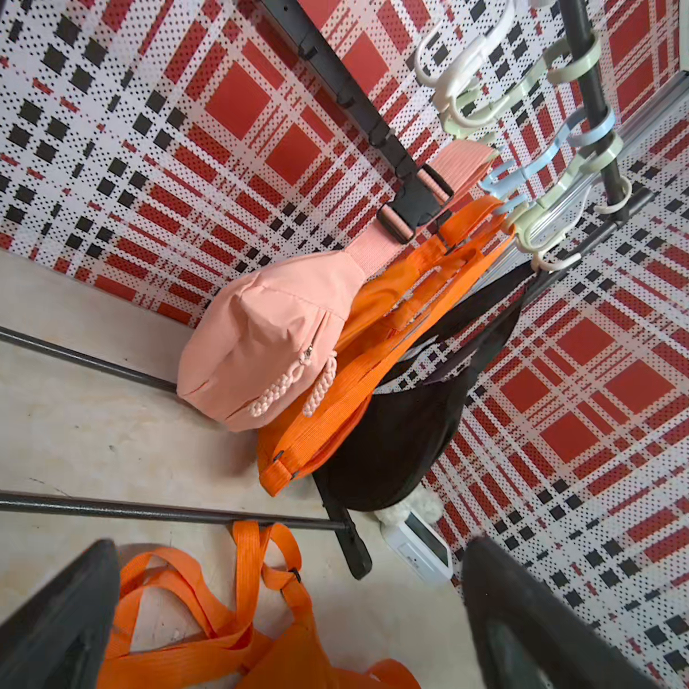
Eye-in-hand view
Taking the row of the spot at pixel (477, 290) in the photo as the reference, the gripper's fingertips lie below it.
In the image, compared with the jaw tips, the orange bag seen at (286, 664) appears lower.
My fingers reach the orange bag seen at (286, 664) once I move 0.004 metres left, 0.333 metres down and 0.135 metres forward.
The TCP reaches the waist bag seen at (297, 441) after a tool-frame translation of 0.010 metres right, 0.225 metres down and 0.304 metres forward.
